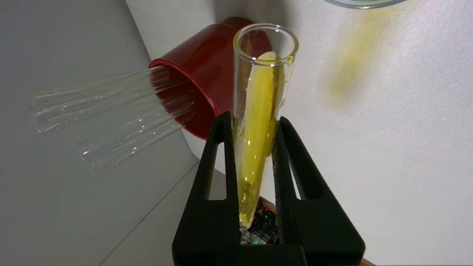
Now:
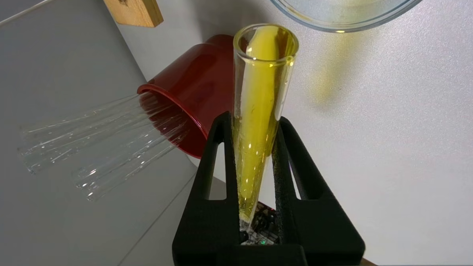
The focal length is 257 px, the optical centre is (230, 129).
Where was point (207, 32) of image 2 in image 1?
[222, 14]
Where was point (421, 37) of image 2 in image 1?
[442, 22]
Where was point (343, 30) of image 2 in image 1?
[366, 6]
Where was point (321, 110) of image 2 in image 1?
[332, 99]
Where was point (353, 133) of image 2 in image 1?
[362, 124]
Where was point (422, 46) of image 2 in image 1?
[442, 31]
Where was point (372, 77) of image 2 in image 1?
[387, 64]
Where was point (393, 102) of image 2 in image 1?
[406, 91]
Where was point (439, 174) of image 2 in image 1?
[446, 168]
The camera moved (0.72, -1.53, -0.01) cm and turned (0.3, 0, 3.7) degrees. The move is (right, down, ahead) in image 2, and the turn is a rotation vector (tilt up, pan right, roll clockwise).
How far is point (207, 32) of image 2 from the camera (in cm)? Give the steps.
Match in image 1: (222, 14)
Lens distortion: small
Without the rotation = (222, 14) rotated by (-0.3, 0, -3.7) degrees = (215, 16)
Shift in y = 16 - 32 = -16 px
Pixels from centre = 16 - 129 = -113 px
Depth = (focal length * move down - pixels from centre * move ahead) / shift = (257 * (-1.53) - (-113) * (-0.01)) / (-16) = (-393.21 - 1.13) / (-16) = -394.34 / (-16) = 24.6 cm
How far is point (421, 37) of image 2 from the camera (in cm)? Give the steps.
Match in image 1: (442, 22)
Lens distortion: small
Without the rotation = (442, 22) rotated by (-0.3, 0, -3.7) degrees = (434, 10)
Shift in y = 10 - 37 = -27 px
Pixels from centre = 10 - 129 = -119 px
Depth = (focal length * move down - pixels from centre * move ahead) / shift = (257 * (-1.53) - (-119) * (-0.01)) / (-27) = (-393.21 - 1.19) / (-27) = -394.4 / (-27) = 14.6 cm
